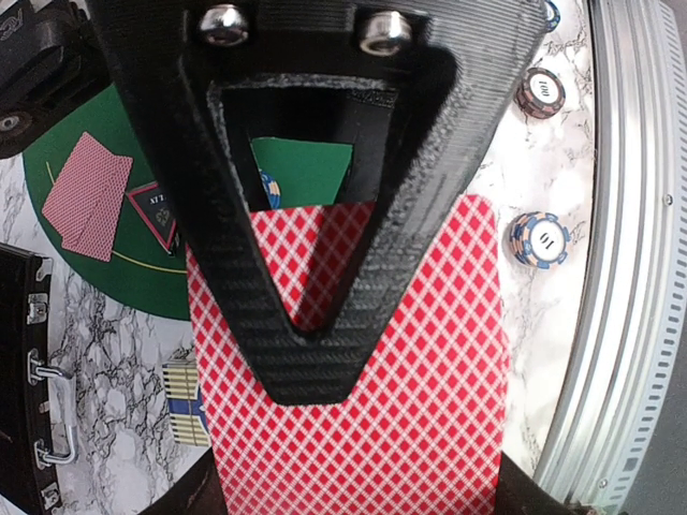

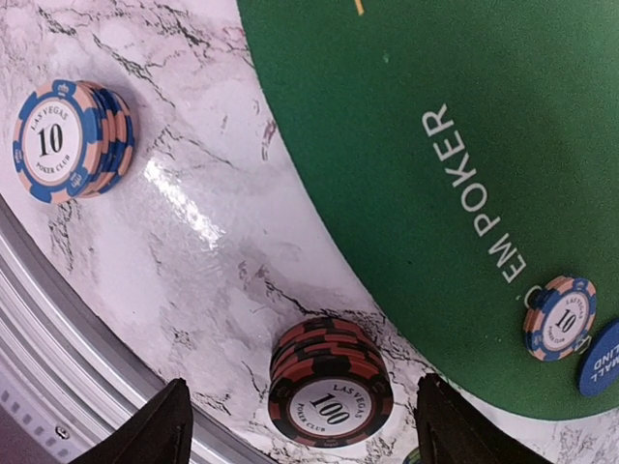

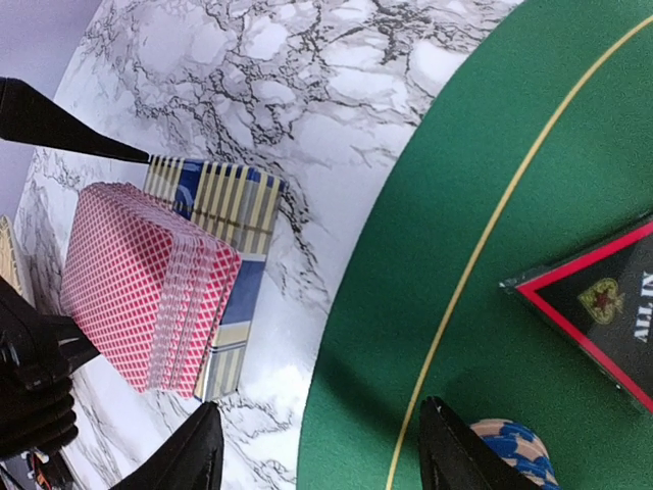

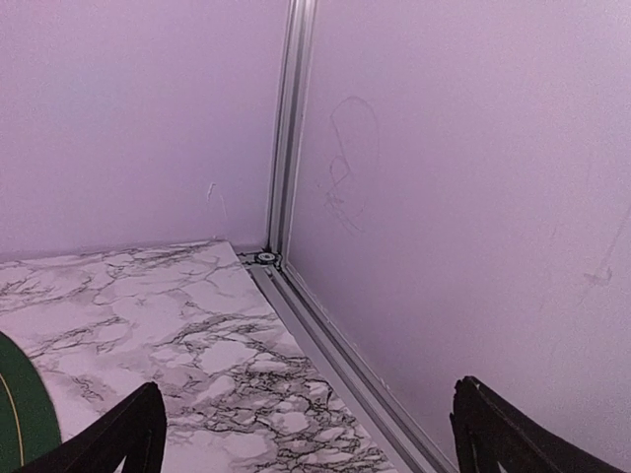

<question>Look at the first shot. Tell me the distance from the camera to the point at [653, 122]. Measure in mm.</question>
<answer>246 millimetres</answer>
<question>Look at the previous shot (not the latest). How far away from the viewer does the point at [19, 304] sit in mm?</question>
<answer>55 millimetres</answer>
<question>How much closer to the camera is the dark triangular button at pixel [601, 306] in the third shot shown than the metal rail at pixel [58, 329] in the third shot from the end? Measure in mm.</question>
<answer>51 millimetres</answer>
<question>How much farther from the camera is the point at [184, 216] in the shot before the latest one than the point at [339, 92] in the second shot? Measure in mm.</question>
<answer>33 millimetres</answer>
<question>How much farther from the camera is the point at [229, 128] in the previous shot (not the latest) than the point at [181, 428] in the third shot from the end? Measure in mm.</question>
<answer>69 millimetres</answer>
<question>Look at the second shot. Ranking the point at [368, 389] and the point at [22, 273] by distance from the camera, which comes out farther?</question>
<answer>the point at [22, 273]</answer>
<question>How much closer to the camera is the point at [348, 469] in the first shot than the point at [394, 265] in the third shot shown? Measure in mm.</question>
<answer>43 millimetres</answer>
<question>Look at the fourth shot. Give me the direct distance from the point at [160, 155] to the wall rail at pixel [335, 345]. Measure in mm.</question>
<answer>352 millimetres</answer>
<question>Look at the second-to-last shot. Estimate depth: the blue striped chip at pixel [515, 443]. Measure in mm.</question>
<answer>78 millimetres</answer>
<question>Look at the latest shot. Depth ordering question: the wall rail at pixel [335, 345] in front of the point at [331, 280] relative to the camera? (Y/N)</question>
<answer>Y</answer>
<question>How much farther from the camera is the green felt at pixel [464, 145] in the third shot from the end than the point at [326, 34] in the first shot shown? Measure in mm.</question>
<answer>56 millimetres</answer>
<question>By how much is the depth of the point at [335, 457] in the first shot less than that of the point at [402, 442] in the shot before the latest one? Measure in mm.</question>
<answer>35 millimetres</answer>
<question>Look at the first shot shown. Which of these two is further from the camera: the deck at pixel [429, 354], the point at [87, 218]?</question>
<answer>the point at [87, 218]</answer>
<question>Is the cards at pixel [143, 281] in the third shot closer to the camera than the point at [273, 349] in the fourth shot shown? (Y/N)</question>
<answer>Y</answer>
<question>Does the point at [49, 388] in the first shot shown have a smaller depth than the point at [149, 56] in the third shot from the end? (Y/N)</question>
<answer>N</answer>
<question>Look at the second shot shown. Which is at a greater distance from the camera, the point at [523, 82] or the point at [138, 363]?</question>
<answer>the point at [138, 363]</answer>
